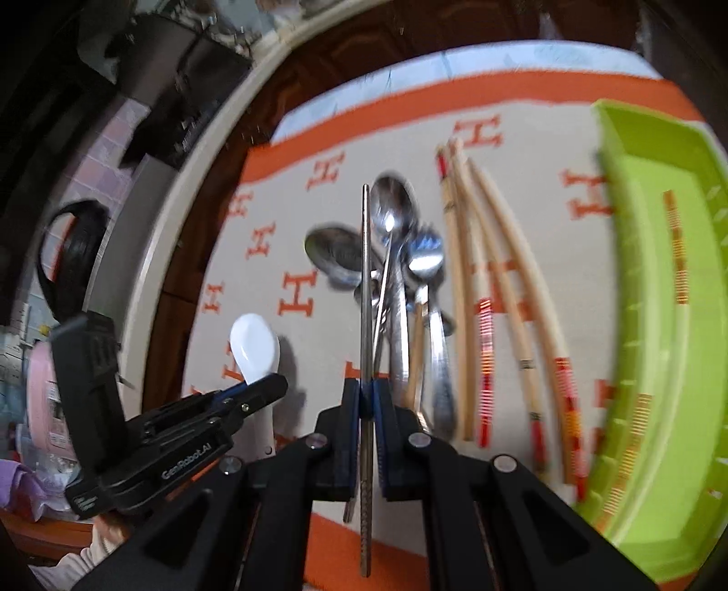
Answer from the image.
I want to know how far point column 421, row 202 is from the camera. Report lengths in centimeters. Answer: 21.2
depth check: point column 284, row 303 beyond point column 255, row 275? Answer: No
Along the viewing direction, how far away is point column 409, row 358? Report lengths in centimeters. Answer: 18.1
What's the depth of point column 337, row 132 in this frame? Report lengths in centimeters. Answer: 30.9
